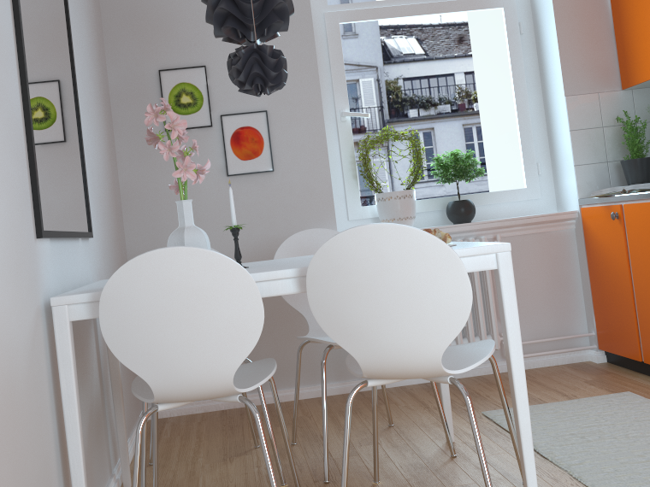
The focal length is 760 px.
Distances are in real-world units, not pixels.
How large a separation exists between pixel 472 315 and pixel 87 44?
7.75 feet

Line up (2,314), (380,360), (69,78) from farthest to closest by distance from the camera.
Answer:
(69,78), (380,360), (2,314)

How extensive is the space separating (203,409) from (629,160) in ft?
8.19

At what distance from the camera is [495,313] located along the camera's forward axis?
3.97 metres

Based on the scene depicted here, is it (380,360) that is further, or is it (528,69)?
(528,69)

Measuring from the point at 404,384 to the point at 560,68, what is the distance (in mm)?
1867

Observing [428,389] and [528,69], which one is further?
[528,69]

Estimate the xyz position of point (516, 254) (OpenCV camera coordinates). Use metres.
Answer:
(1.02, 0.05, 4.12)

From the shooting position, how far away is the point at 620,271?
375cm

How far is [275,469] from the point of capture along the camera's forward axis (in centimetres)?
285

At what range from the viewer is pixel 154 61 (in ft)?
12.7

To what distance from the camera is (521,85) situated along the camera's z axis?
4.28 m

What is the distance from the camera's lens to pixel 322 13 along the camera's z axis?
4159 mm

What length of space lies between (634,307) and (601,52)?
138 centimetres

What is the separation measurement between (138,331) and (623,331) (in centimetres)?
267

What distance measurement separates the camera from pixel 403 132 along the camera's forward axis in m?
4.09

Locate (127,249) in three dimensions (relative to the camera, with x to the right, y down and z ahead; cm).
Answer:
(-101, 3, 385)

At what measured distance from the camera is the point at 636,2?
151 inches

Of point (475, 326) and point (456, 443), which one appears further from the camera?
point (475, 326)

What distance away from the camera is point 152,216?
3866 millimetres

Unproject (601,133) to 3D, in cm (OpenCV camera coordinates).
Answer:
(147, -59, 409)

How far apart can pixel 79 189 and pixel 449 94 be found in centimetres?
232

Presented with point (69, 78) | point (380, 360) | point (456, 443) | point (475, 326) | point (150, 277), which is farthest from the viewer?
point (475, 326)
